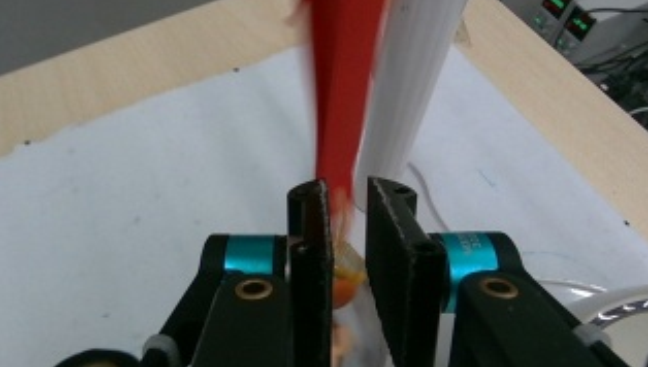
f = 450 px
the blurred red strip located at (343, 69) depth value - 12.7 cm
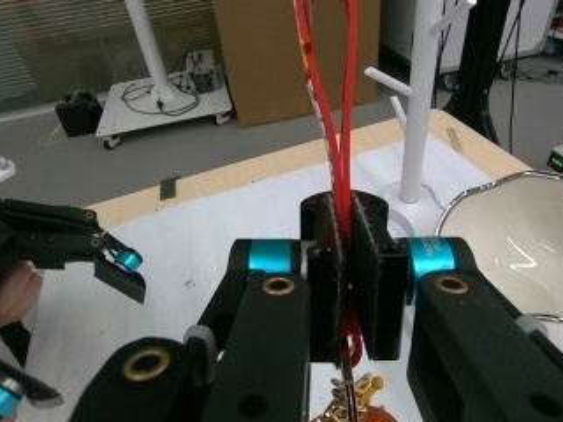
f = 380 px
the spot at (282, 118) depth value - 194.7 cm
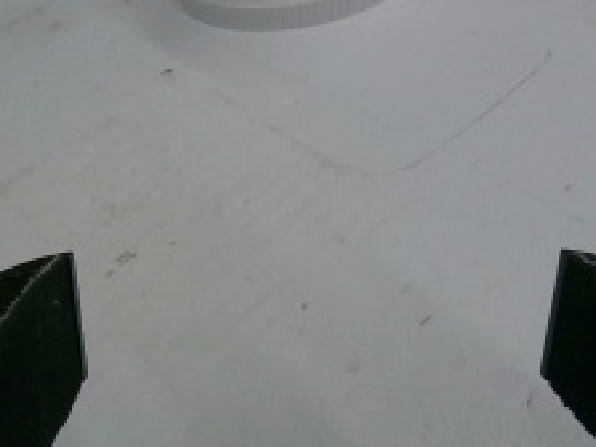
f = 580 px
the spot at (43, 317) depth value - 8.5 cm
